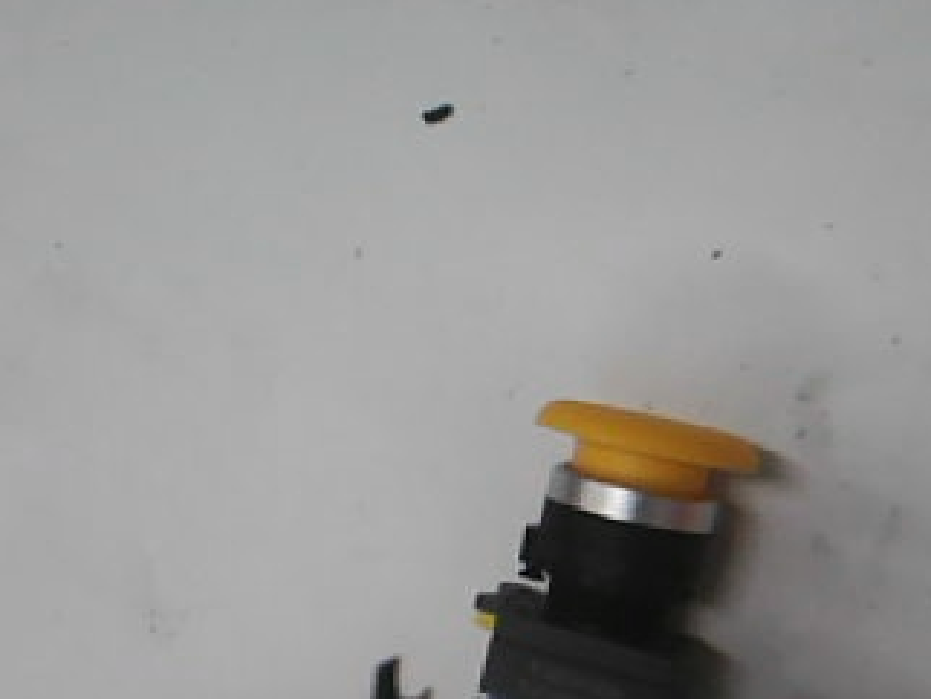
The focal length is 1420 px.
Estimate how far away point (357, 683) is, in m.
0.28
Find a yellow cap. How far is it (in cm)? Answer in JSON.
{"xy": [651, 454], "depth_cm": 24.0}
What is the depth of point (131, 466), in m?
0.30
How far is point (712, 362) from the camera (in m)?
0.26
